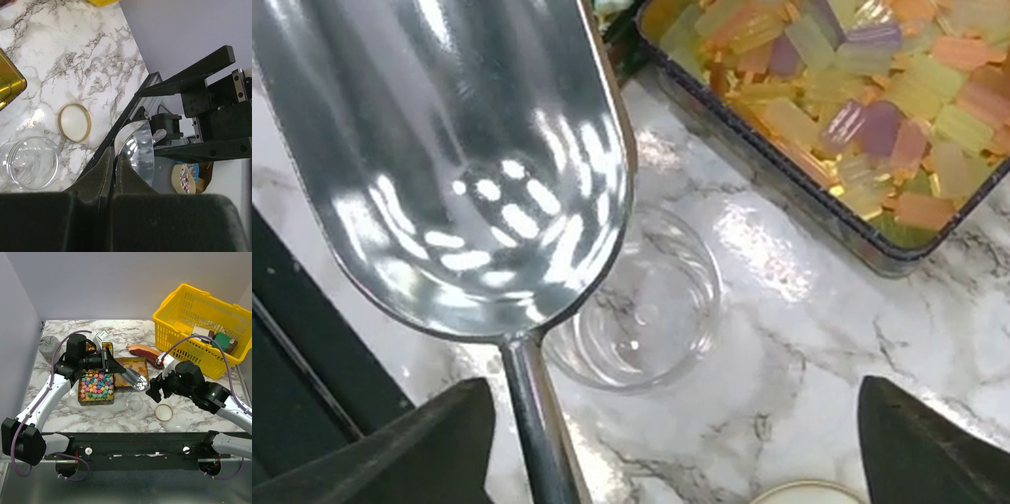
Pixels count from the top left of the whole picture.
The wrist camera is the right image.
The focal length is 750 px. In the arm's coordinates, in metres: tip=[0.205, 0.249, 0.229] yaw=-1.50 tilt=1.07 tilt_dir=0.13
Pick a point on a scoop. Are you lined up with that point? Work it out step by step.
Scoop: pixel (433, 87)
Going straight down, the gripper lands at: (744, 425)
Offset right in the image ≈ -0.034 m
Offset up in the image ≈ 0.049 m
Image right, in the arm's axes = (cos(yaw), sin(yaw)) = (cos(-1.50), sin(-1.50)) = (0.071, -0.997)
Image up, in the arm's axes = (-sin(yaw), cos(yaw)) = (0.997, 0.071)
Move = offset right × image right + offset up × image up = -0.034 × (0.071, -0.997) + 0.049 × (0.997, 0.071) = (0.046, 0.037) m
Target = tip + move = (0.205, 0.249) + (0.046, 0.037) = (0.251, 0.286) m
Length of the move = √(0.046² + 0.037²) = 0.059 m
Lined up (within 0.02 m)? 0.059 ≥ 0.02, so no
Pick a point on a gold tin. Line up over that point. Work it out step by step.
Gold tin: pixel (774, 163)
Going straight down, the gripper lands at: (744, 425)
Offset right in the image ≈ 0.019 m
Offset up in the image ≈ 0.112 m
Image right, in the arm's axes = (cos(yaw), sin(yaw)) = (cos(-1.50), sin(-1.50)) = (0.071, -0.997)
Image up, in the arm's axes = (-sin(yaw), cos(yaw)) = (0.997, 0.071)
Move = offset right × image right + offset up × image up = 0.019 × (0.071, -0.997) + 0.112 × (0.997, 0.071) = (0.113, -0.011) m
Target = tip + move = (0.205, 0.249) + (0.113, -0.011) = (0.318, 0.238) m
Length of the move = √(0.113² + (-0.011)²) = 0.114 m
Lined up before moving (within 0.02 m)? 0.114 ≥ 0.02, so no
